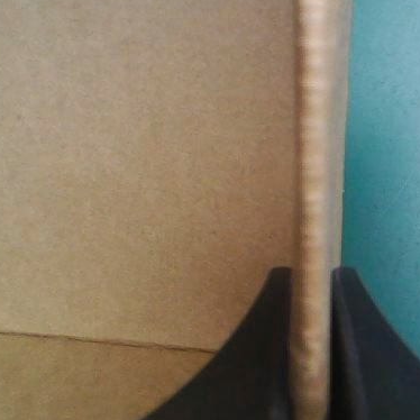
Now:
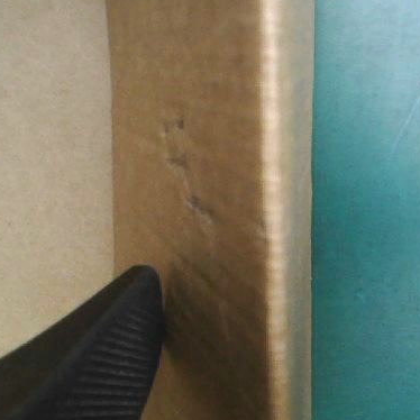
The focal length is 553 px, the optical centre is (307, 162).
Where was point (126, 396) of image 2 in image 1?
on the gripper
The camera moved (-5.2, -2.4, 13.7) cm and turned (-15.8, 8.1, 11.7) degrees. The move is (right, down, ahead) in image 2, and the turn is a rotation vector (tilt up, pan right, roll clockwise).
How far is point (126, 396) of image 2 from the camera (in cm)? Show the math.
Same point in image 1: it moves with the camera, so can't triangulate
Estimated depth: about 10.2 cm
